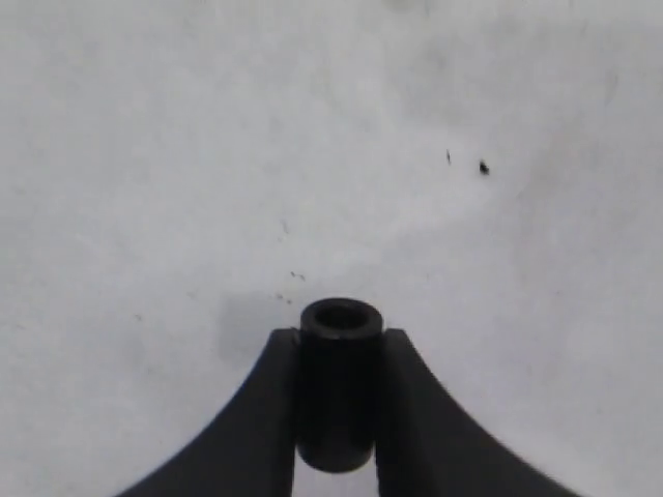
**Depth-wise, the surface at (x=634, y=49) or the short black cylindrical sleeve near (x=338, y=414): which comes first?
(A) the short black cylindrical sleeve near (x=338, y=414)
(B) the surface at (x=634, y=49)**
A

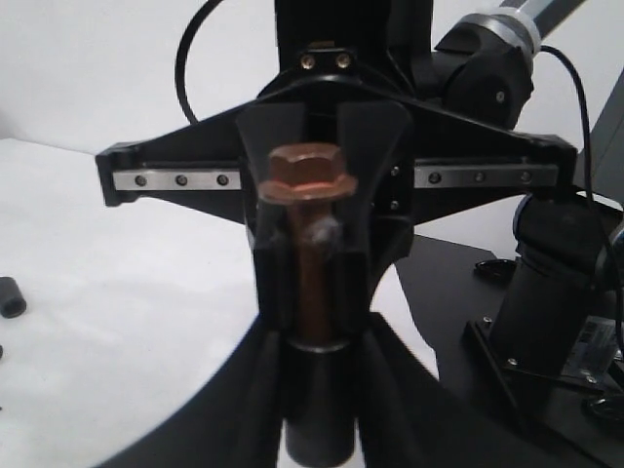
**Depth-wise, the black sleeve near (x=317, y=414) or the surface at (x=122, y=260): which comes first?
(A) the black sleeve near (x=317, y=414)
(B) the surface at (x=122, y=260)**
A

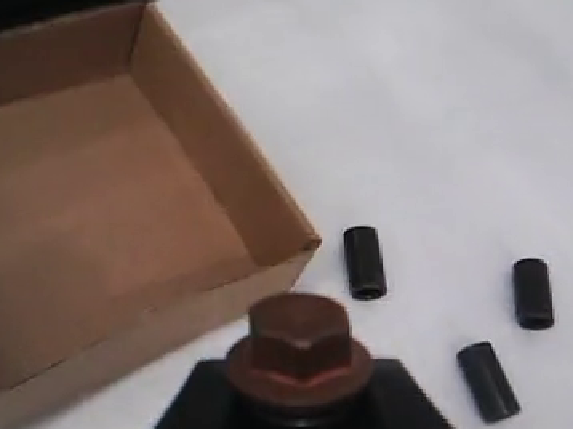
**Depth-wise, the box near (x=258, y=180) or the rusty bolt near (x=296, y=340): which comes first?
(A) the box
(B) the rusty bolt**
B

